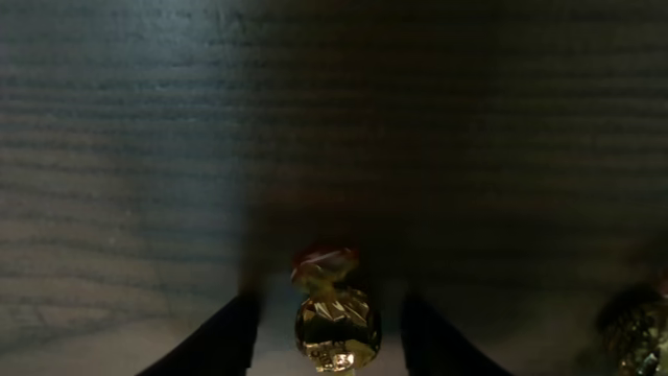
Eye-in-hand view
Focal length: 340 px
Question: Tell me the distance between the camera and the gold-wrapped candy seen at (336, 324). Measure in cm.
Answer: Somewhere near 8.3 centimetres.

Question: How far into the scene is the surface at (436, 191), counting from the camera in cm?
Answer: Somewhere near 7.9 centimetres.

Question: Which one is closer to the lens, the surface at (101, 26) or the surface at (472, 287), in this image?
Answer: The surface at (101, 26) is the nearer one.

